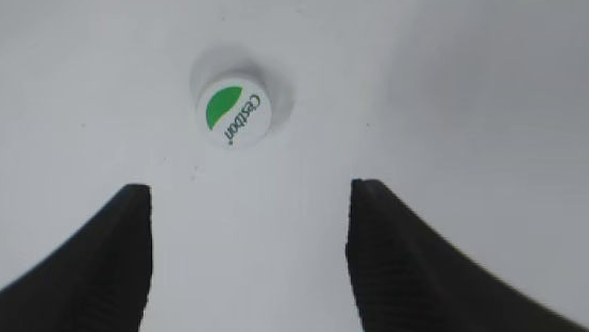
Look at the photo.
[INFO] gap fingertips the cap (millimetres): 84
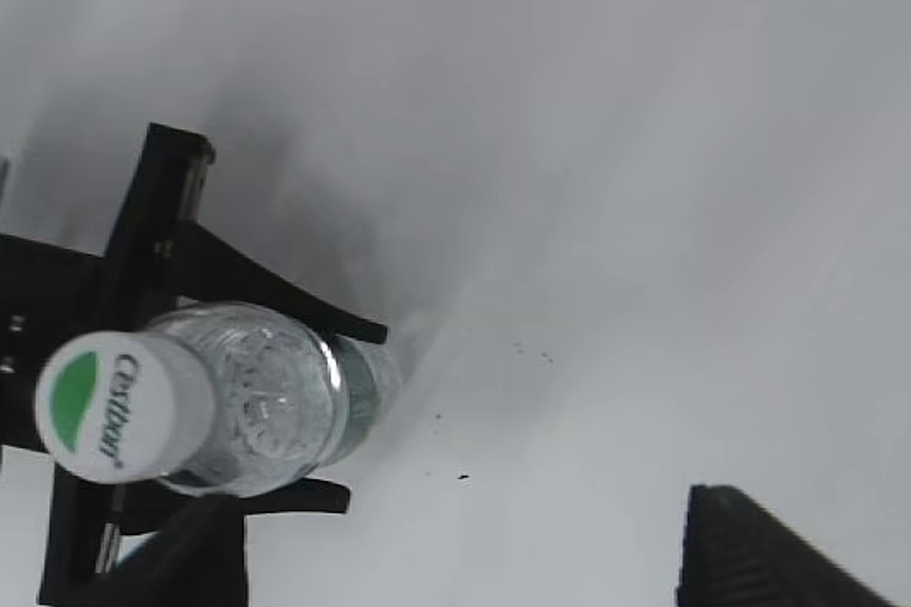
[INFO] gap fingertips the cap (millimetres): 86
